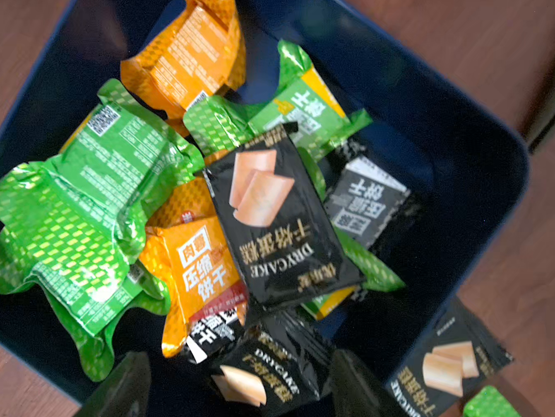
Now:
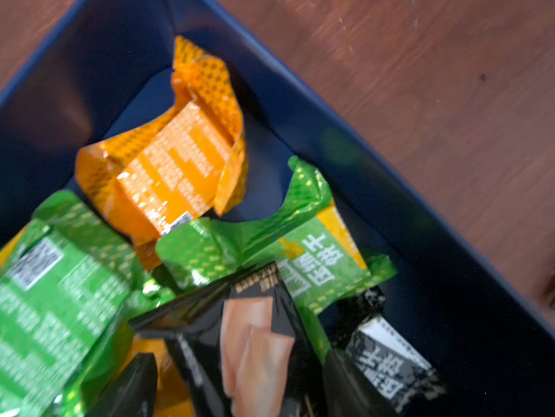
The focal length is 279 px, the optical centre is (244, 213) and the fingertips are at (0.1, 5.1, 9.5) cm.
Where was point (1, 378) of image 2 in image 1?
[91, 189]
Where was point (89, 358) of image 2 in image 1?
[145, 183]
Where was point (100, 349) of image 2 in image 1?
[152, 180]
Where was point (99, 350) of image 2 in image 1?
[151, 181]
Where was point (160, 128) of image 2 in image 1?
[178, 29]
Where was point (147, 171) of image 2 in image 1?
[171, 64]
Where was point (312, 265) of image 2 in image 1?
[301, 118]
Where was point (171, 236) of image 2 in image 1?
[193, 111]
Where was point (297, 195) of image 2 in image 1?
[286, 73]
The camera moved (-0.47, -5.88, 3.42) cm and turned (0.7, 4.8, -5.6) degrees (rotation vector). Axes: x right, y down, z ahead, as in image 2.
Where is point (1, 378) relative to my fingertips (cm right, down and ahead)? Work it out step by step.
Match in image 1: (91, 189)
Lens distortion: small
With the camera's turn undone = (91, 189) rotated by (-0.7, -4.8, 5.6) degrees = (62, 175)
Parallax in y = 175 - 378 = -203 px
Pixels from centre = 175 - 213 = -38 px
Depth = (focal length · move down - pixels from centre · move ahead) / parallax = (279 · (-5.88) - (-38) · 3.42) / (-203) = (-1640.52 - (-129.96)) / (-203) = -1510.56 / (-203) = 7.4 cm
Right of the camera ≈ -6.5 cm
Down from the camera ≈ 4.1 cm
Offset = (right, down, depth) - fingertips = (-6.5, 4.1, 7.4) - (0.1, 5.1, 9.5) = (-6.6, -1.0, -2.1) cm
Would the fingertips close on that exact spot? no
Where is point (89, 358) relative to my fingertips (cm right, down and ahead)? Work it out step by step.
Match in image 1: (145, 183)
Lens distortion: small
With the camera's turn undone = (145, 183) rotated by (-0.7, -4.8, 5.6) degrees = (121, 175)
Parallax in y = 175 - 358 = -183 px
Pixels from centre = 175 - 213 = -38 px
Depth = (focal length · move down - pixels from centre · move ahead) / parallax = (279 · (-5.88) - (-38) · 3.42) / (-183) = (-1640.52 - (-129.96)) / (-183) = -1510.56 / (-183) = 8.3 cm
Right of the camera ≈ -4.6 cm
Down from the camera ≈ 4.0 cm
Offset = (right, down, depth) - fingertips = (-4.6, 4.0, 8.3) - (0.1, 5.1, 9.5) = (-4.7, -1.1, -1.2) cm
Would the fingertips close on that exact spot? maybe
